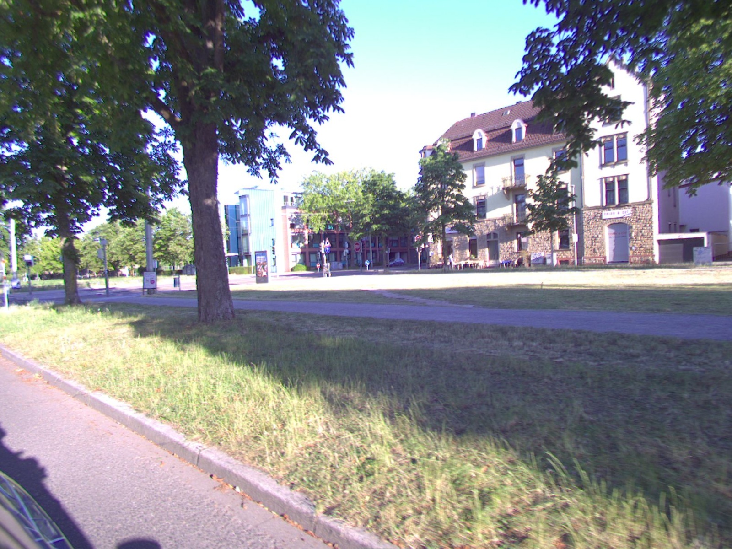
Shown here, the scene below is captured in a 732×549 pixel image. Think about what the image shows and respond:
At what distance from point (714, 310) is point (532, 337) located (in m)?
4.25

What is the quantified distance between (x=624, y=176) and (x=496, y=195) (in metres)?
11.9

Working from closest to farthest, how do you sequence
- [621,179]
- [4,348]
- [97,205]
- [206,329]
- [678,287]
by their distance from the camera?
[206,329], [4,348], [678,287], [97,205], [621,179]

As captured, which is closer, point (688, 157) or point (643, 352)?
point (643, 352)

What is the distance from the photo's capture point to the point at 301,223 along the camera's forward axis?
78.1 meters

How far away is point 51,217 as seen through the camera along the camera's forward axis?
20021mm

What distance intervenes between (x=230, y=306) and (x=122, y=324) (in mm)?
3857

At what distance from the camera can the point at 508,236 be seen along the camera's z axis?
149 ft

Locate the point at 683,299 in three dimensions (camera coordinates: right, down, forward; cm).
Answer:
(716, 55, 1006)

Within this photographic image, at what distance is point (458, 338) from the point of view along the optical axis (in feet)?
22.6

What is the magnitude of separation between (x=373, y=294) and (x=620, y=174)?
31029 millimetres

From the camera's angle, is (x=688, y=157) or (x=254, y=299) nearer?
(x=254, y=299)

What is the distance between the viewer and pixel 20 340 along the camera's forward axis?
1010 centimetres

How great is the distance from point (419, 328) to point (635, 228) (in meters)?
36.8

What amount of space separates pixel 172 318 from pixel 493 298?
337 inches

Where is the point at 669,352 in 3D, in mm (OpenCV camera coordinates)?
(3441, 855, 5064)

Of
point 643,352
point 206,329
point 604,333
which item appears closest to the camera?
point 643,352

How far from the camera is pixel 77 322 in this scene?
1299cm

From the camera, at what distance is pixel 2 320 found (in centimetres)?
1464

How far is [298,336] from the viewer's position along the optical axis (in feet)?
25.9

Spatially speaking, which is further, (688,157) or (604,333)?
(688,157)

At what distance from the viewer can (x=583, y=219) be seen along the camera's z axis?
1583 inches

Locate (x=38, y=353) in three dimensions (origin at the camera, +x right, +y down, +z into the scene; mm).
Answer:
(-5873, 1384, 8398)
